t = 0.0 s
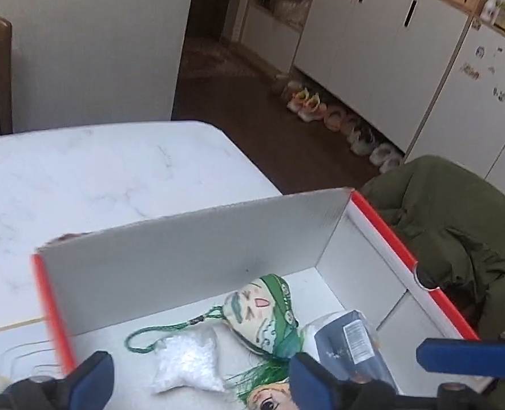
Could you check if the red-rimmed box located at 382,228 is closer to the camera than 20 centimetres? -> no
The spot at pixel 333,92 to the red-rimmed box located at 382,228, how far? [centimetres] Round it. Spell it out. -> two hundred nineteen centimetres
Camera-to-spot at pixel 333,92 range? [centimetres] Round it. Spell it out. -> two hundred forty-one centimetres
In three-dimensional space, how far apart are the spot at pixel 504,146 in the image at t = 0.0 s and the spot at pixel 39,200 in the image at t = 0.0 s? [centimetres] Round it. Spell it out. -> one hundred seventy-nine centimetres
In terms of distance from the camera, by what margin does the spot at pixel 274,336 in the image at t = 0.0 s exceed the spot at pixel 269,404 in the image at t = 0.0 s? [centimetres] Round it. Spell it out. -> four centimetres
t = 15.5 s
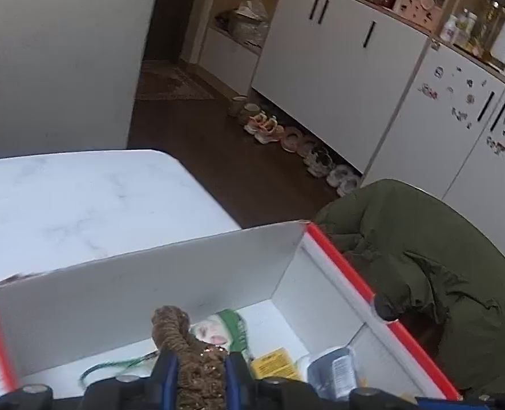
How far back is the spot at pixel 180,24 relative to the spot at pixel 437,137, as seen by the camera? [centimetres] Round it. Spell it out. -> one hundred seventeen centimetres
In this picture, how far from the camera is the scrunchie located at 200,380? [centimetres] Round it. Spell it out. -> fourteen centimetres
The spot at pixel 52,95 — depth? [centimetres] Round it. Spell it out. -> one hundred fifteen centimetres
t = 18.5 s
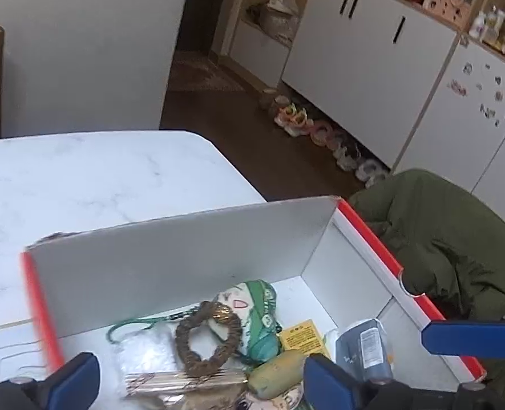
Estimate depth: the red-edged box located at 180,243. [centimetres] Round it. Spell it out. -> thirty-two centimetres
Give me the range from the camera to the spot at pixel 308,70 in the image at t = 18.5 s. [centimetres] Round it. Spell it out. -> two hundred forty-seven centimetres
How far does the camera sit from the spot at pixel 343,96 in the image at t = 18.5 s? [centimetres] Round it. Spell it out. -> two hundred thirty centimetres
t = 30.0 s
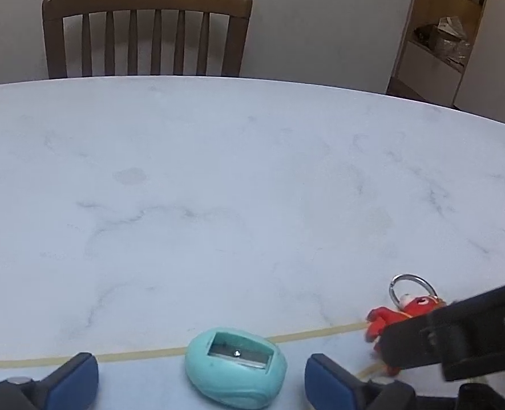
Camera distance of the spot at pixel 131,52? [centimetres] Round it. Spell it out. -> ninety-one centimetres
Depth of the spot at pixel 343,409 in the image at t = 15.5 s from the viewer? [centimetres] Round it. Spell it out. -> nine centimetres
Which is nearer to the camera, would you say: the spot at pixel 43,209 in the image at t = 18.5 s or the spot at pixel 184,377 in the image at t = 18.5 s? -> the spot at pixel 184,377 in the image at t = 18.5 s
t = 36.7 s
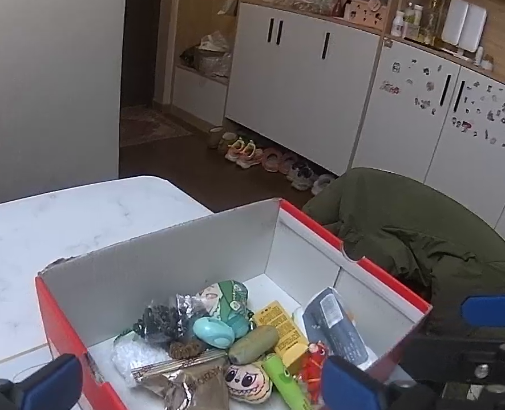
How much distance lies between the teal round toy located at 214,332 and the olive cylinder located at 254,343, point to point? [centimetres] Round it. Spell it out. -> four centimetres
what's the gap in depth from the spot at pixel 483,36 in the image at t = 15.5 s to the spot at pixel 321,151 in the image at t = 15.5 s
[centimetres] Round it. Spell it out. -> sixty-five centimetres
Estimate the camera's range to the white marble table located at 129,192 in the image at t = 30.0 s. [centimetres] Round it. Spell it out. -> twenty-five centimetres
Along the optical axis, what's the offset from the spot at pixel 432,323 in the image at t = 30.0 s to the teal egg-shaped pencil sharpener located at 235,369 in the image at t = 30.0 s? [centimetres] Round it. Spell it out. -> three centimetres
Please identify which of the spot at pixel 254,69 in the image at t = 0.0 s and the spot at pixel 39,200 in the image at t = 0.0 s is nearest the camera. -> the spot at pixel 39,200 in the image at t = 0.0 s
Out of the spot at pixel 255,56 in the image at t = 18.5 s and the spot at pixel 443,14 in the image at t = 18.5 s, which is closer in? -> the spot at pixel 443,14 in the image at t = 18.5 s
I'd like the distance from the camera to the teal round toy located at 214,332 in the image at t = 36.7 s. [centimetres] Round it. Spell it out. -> thirty-six centimetres
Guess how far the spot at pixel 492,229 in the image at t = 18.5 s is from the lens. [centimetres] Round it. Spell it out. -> sixty-seven centimetres
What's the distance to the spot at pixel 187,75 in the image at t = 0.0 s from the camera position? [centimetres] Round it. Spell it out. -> two hundred fifty-five centimetres
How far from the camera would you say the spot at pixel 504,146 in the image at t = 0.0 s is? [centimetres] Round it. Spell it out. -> one hundred sixty centimetres
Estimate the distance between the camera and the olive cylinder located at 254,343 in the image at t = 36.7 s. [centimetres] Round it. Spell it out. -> thirty-seven centimetres
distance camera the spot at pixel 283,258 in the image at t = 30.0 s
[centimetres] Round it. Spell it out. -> twenty-three centimetres
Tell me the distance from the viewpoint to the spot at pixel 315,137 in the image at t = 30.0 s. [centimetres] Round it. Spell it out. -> thirty-five centimetres
